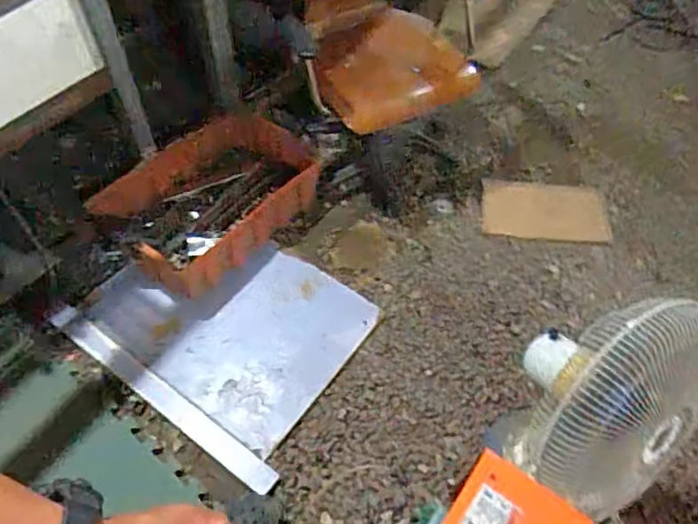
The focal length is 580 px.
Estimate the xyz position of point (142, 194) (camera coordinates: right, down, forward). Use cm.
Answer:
(-57.2, -18.6, 160.0)

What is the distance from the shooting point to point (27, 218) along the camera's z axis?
57.08 inches

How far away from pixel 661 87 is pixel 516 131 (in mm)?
576

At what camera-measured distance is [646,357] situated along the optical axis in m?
0.848

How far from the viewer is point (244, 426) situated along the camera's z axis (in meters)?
1.342

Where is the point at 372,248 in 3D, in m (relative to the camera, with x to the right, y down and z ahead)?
(0.066, -0.039, 1.618)

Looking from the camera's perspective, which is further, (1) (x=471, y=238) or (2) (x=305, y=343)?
(1) (x=471, y=238)

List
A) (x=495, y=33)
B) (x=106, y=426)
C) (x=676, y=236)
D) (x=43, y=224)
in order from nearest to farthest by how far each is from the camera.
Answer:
(x=106, y=426) < (x=43, y=224) < (x=676, y=236) < (x=495, y=33)

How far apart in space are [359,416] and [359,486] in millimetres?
160

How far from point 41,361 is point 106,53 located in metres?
0.753

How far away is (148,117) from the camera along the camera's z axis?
1.544 m

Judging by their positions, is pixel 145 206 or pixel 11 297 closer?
pixel 11 297

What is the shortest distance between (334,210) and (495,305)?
528 millimetres

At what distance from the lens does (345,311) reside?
148.9 cm

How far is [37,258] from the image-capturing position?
58.42 inches

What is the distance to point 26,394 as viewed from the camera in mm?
1369

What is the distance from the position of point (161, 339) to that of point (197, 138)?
554mm

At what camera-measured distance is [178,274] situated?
153.2 centimetres

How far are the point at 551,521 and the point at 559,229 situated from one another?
1086 mm

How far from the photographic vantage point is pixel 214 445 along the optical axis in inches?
52.10

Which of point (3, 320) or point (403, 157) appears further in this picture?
point (403, 157)

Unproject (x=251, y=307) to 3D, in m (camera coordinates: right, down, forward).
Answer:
(-0.252, 0.119, 1.497)

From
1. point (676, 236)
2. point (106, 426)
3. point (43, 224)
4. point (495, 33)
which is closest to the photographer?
point (106, 426)
